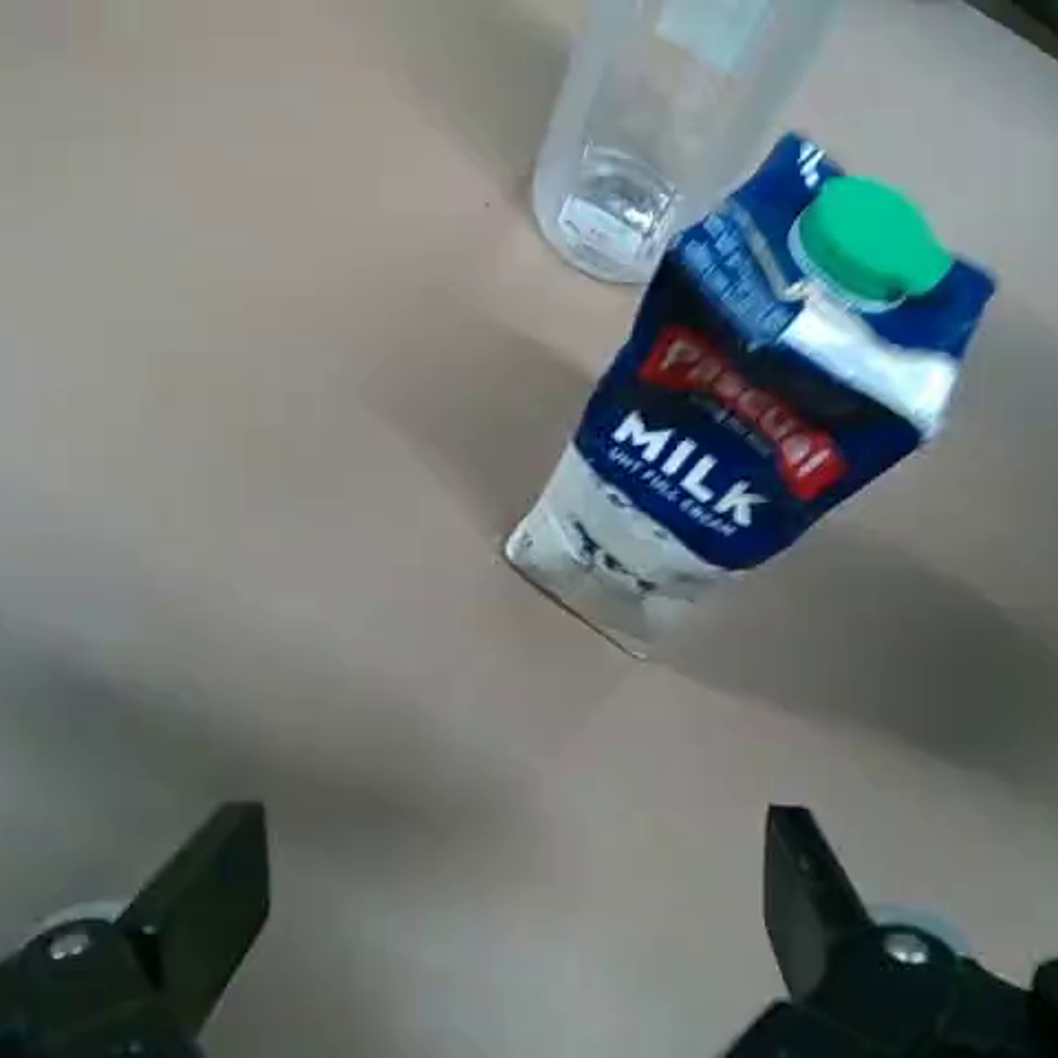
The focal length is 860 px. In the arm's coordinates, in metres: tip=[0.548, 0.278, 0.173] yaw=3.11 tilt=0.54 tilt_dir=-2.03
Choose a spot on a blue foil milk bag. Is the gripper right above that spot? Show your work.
Blue foil milk bag: at (790, 362)
Going straight down, the gripper lands at: (435, 840)
Gap right in the picture ≈ 0.052 m
Gap up in the picture ≈ 0.092 m
Picture right, in the arm's axes = (cos(yaw), sin(yaw)) = (cos(3.11), sin(3.11)) = (-1.000, 0.032)
Picture up, in the arm's axes = (-sin(yaw), cos(yaw)) = (-0.032, -1.000)
Move = gap right × picture right + gap up × picture up = 0.052 × (-1.000, 0.032) + 0.092 × (-0.032, -1.000) = (-0.055, -0.090) m
Target = tip + move = (0.548, 0.278) + (-0.055, -0.090) = (0.493, 0.188) m
Distance to move = √((-0.055)² + (-0.090)²) = 0.105 m
Lined up (within 0.02 m)? 0.105 ≥ 0.02, so no
